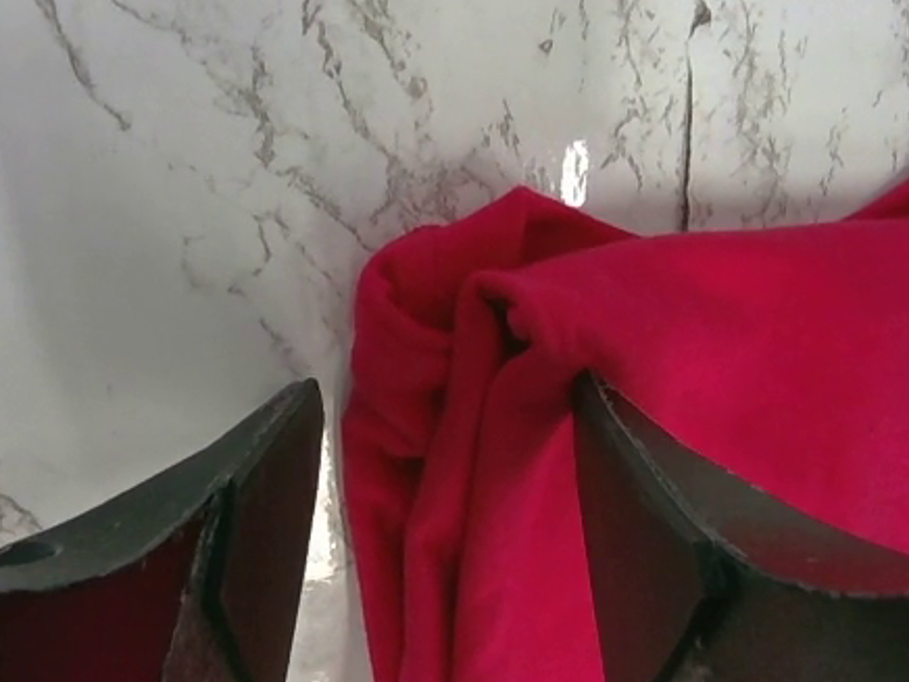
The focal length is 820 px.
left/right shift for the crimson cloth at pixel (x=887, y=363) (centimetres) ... right 10.2
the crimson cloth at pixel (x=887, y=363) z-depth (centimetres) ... 18.7
